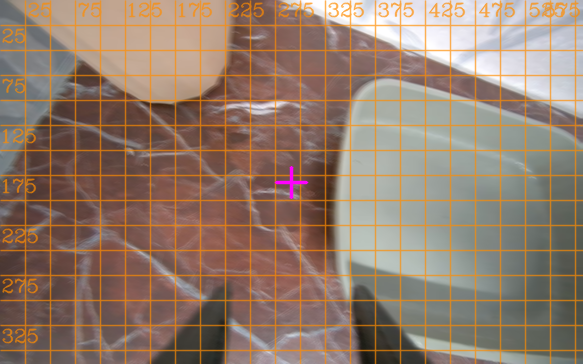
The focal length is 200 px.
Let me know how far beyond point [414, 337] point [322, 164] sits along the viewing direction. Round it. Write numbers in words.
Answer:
Ten centimetres.
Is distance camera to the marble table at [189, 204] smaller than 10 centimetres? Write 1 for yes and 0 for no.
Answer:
0
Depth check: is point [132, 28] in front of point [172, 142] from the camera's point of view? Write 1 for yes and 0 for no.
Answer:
1
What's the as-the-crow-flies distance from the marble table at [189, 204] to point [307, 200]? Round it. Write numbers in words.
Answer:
Fourteen centimetres.
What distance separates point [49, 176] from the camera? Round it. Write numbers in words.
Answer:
Twenty-one centimetres.
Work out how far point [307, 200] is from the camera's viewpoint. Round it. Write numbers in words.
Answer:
Twenty-five centimetres.
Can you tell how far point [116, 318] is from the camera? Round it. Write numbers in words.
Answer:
Nineteen centimetres.
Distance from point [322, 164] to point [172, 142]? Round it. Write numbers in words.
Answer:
Nineteen centimetres.
